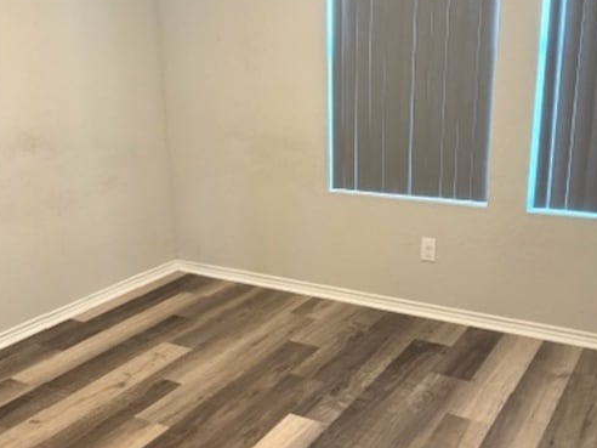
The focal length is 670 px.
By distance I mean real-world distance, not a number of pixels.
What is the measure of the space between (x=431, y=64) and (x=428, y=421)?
156cm

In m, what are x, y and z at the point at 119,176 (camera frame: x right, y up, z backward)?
(-0.95, 0.25, -3.56)

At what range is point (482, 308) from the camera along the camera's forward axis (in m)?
3.15

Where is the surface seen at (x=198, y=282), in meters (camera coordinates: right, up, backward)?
(-0.57, -0.33, -3.82)

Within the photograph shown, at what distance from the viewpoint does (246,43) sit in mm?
3432

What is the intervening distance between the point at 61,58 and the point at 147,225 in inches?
40.9

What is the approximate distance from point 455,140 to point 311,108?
742 millimetres

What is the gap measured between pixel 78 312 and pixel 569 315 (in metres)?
2.35

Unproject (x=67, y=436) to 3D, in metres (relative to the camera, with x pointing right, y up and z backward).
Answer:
(-0.80, -0.74, -2.33)

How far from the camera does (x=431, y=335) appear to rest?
3.07 m

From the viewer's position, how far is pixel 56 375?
2.77 meters

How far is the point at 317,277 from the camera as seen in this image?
3.58 meters

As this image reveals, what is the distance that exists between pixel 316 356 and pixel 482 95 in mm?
1345

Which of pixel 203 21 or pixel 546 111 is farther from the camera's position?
pixel 203 21

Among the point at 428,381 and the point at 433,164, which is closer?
the point at 428,381

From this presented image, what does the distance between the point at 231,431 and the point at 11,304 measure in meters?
1.35

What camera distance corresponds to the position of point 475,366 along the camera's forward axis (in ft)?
9.11

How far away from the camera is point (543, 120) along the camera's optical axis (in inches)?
112

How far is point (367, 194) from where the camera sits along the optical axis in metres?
3.33

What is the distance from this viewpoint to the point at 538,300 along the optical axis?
9.88 ft

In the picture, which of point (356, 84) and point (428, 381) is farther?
point (356, 84)
